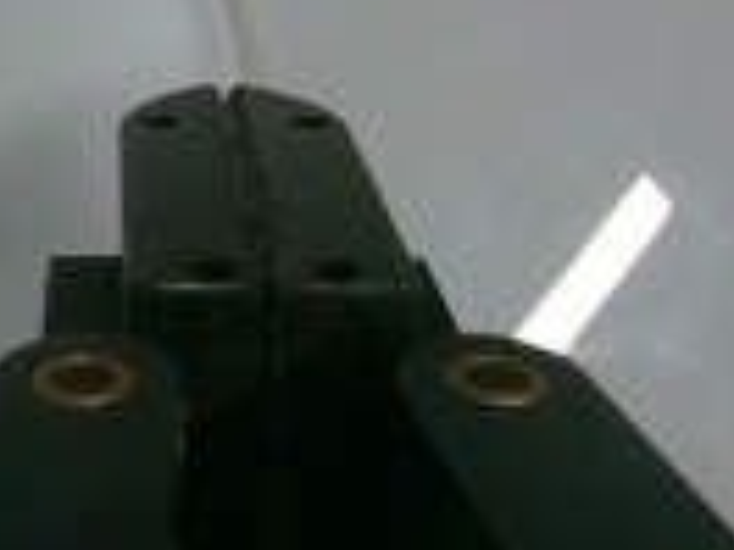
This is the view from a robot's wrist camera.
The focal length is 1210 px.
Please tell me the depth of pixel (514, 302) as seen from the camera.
About 7 inches
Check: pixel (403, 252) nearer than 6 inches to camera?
Yes
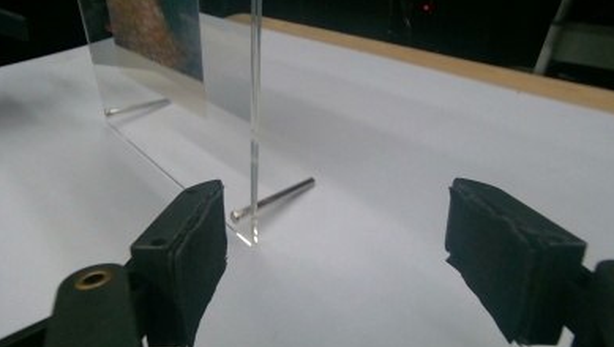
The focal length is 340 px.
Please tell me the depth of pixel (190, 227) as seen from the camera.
About 3 inches
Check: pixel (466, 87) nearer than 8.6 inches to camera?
No
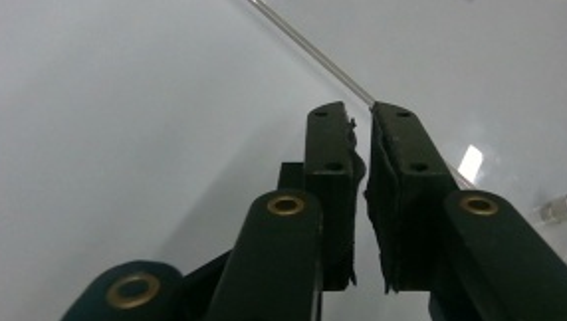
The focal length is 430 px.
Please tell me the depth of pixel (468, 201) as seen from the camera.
About 3 inches
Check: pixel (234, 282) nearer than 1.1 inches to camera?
No
